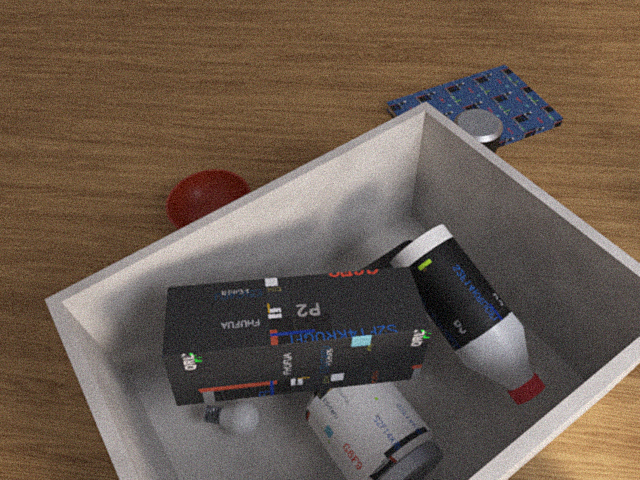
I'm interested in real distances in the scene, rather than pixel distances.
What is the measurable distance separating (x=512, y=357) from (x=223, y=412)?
270mm

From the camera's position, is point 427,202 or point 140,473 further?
point 427,202

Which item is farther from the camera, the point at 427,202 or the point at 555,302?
the point at 427,202

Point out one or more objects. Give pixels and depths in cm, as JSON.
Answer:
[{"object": "bulb", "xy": [233, 417], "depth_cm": 49.1}, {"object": "bowl", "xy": [203, 195], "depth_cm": 69.4}]

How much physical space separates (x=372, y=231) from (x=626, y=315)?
287mm

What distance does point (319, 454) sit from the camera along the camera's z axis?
0.496 meters

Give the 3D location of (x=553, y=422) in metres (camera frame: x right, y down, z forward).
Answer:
(0.153, 0.119, 0.341)

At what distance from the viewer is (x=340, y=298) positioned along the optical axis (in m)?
0.425

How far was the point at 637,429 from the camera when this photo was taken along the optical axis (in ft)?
1.635

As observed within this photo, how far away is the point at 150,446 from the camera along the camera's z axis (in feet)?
1.443

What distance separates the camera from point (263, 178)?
72.1 centimetres

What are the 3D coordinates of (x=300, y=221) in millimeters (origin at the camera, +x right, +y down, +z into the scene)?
(-20, -19, 533)

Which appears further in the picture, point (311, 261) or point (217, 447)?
point (311, 261)

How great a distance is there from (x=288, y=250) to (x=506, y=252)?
225 millimetres

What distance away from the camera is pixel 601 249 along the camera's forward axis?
423mm

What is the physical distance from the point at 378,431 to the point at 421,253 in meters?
0.157

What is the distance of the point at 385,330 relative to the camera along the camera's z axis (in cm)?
40.3

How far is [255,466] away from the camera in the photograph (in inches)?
19.39
